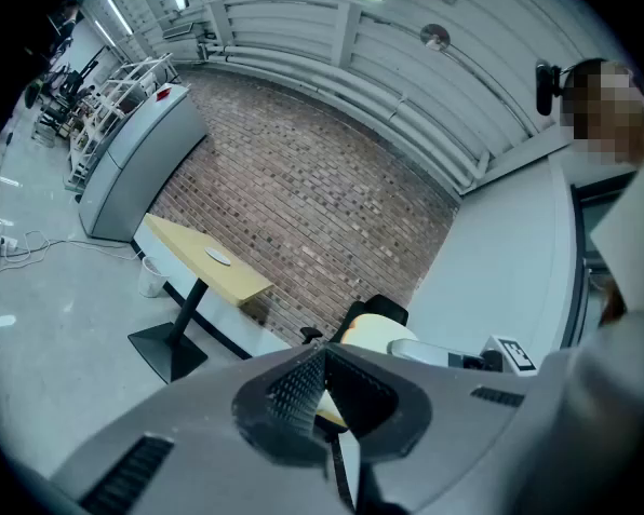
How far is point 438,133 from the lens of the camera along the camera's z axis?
3.764ft

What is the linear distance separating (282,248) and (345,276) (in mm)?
596

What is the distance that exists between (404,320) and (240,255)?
146.6 centimetres

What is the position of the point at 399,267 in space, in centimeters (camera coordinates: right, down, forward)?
(72.8, 9.0, 144.9)

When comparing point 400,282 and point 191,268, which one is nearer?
point 191,268

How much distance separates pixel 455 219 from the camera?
4.996 ft

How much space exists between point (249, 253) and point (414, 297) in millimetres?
1592

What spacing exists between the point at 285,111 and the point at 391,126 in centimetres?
118.6

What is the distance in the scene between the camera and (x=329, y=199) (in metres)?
1.443

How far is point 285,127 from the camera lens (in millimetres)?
1475

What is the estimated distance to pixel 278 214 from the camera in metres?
1.403

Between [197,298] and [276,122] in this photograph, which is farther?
[276,122]

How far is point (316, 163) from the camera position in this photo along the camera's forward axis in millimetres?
1463

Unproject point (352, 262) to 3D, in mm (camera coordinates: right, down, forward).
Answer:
(271, 48, 1419)

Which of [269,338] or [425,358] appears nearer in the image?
[425,358]

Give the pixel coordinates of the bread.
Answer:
[374,331]

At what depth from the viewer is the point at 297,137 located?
1.474 metres

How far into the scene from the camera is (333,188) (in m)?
1.454
